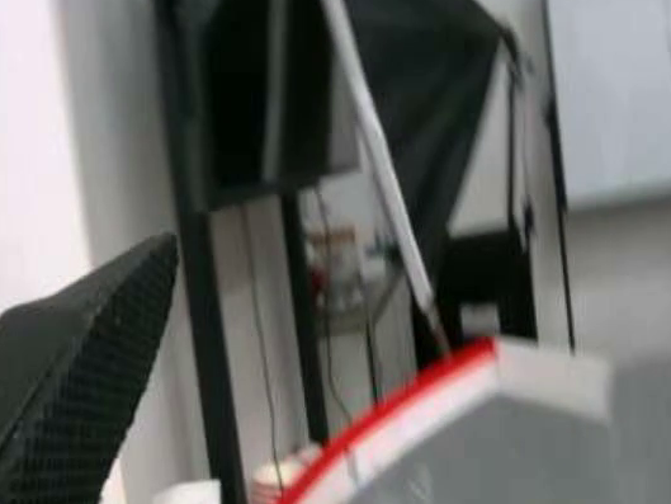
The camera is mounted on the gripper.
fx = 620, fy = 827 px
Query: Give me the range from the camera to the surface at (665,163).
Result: 86.3in
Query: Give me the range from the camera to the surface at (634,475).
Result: 14.8in
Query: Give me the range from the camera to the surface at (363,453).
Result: 14.3in
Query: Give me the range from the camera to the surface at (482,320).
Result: 103.7in
